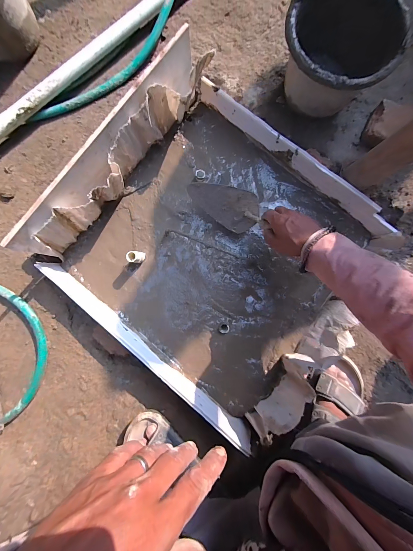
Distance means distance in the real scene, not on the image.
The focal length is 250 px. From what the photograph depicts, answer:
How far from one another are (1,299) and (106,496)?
0.546 meters

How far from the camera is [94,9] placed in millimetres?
620

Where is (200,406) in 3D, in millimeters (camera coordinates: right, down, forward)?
(-11, 252, 479)

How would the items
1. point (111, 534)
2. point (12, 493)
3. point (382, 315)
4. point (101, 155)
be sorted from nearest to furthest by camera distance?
point (111, 534) < point (382, 315) < point (101, 155) < point (12, 493)

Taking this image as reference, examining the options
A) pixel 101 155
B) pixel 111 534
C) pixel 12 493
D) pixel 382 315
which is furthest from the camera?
pixel 12 493

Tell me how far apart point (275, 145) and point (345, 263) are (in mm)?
341

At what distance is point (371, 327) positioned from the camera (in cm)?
34.3

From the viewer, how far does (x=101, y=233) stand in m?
0.575

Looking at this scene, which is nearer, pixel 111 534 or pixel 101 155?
pixel 111 534

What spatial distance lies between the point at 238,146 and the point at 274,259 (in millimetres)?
288

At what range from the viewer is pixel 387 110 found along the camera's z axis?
1.798ft

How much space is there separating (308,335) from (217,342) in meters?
0.199

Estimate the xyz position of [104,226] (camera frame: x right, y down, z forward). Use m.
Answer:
(-0.238, -0.115, 0.574)

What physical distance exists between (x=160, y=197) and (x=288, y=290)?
1.221ft

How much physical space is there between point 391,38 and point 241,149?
0.342 m

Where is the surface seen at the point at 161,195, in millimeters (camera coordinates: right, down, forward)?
(-105, -188, 577)

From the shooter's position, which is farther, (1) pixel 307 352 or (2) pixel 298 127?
(2) pixel 298 127

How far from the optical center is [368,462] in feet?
0.578

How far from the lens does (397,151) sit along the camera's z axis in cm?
42.7

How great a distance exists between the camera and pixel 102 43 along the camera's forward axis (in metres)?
0.568

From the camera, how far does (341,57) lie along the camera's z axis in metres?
0.552

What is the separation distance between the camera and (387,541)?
0.452 feet
